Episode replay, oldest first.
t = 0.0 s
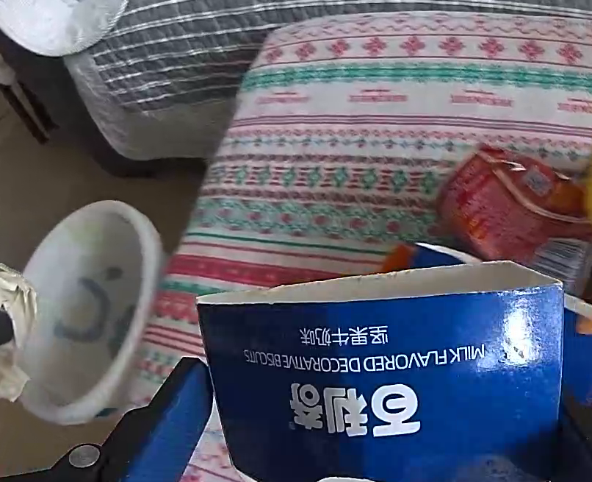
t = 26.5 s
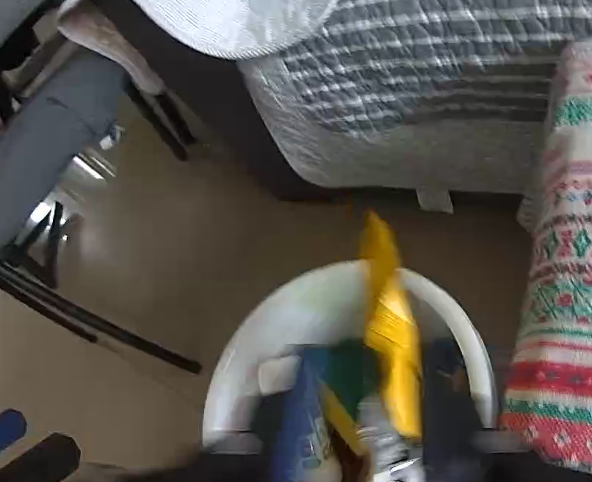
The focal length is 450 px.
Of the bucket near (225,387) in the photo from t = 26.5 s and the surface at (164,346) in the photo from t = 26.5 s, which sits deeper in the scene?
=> The surface at (164,346) in the photo from t = 26.5 s
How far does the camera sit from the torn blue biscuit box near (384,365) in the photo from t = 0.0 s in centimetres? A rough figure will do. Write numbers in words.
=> Eight centimetres
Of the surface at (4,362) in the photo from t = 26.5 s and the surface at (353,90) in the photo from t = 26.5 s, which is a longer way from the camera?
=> The surface at (4,362) in the photo from t = 26.5 s
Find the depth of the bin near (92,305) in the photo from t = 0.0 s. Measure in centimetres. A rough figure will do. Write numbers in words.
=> Forty-four centimetres
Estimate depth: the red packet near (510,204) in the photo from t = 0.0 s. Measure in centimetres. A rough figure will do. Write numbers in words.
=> Nineteen centimetres
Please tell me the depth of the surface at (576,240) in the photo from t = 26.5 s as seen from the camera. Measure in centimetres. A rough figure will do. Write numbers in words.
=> Nineteen centimetres
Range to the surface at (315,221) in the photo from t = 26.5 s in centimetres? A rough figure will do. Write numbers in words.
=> Seventy-six centimetres
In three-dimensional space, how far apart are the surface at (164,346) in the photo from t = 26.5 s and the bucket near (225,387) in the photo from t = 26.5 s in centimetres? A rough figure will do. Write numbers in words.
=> Fifty-six centimetres
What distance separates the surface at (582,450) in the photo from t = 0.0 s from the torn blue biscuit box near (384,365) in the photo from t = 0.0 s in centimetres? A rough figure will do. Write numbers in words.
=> Four centimetres
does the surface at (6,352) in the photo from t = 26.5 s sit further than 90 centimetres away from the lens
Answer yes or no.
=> Yes
